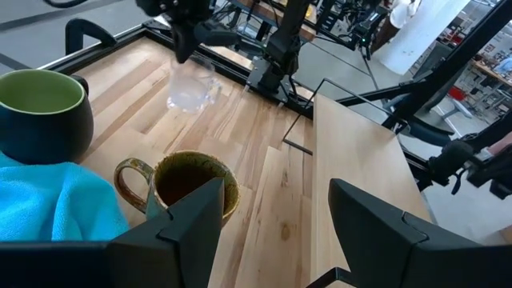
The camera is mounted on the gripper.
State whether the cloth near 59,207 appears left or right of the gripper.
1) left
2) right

1

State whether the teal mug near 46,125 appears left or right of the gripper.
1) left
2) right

1

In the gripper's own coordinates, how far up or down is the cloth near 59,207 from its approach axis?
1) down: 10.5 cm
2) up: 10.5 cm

1

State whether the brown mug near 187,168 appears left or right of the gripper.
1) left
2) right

1

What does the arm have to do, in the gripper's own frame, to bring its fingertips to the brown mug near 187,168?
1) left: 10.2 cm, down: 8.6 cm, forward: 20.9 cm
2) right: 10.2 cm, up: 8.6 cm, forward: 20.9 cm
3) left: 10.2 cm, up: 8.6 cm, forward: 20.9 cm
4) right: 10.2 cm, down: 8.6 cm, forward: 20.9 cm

1

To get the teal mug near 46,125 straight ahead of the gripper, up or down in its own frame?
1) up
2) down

2

